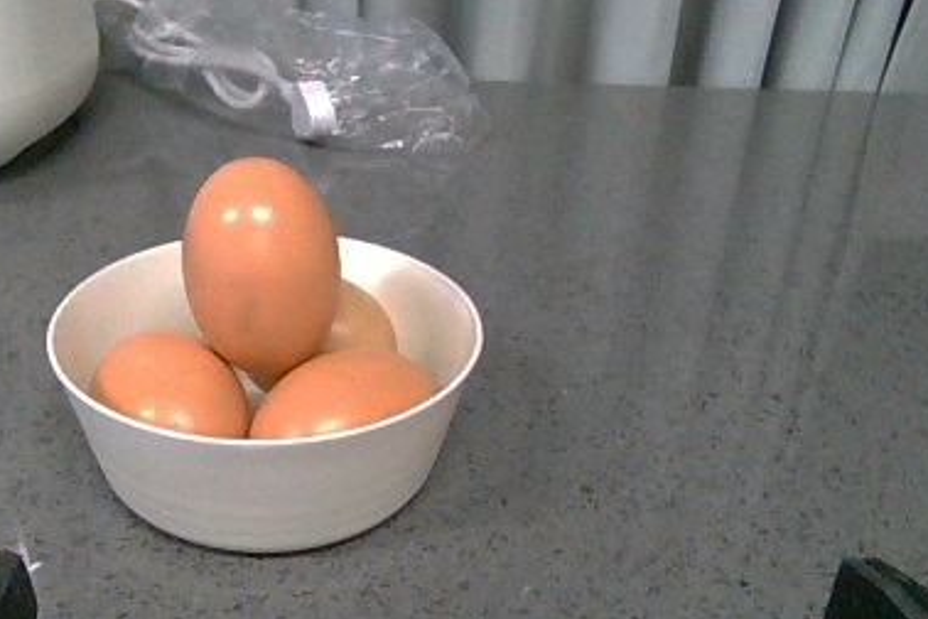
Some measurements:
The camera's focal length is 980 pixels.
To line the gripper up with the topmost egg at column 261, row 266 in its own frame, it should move 2.7 centimetres to the left and 3.5 centimetres down.
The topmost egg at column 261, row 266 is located 16.2 centimetres from the end effector's fingertips.
